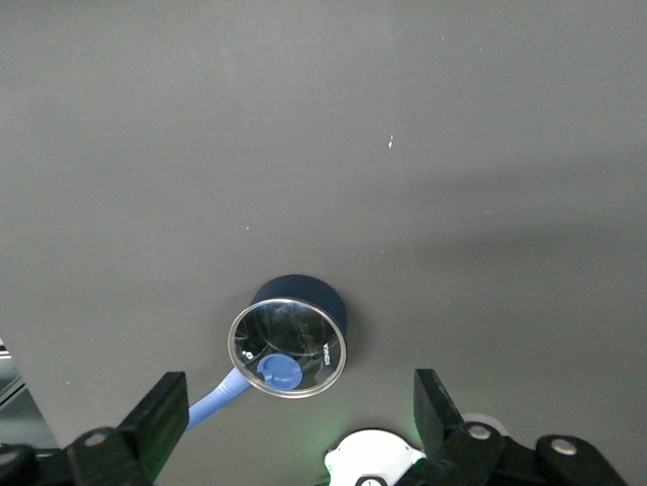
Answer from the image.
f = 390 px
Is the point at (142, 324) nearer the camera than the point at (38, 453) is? No
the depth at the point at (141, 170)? Around 57.3 centimetres
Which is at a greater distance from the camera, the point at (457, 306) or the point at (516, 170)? The point at (457, 306)
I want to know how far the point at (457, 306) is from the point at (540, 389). Around 21.0 centimetres
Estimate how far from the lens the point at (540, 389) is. Around 63.6 centimetres
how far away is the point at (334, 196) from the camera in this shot Around 55.5 centimetres
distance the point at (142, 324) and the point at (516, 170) Around 64.1 centimetres
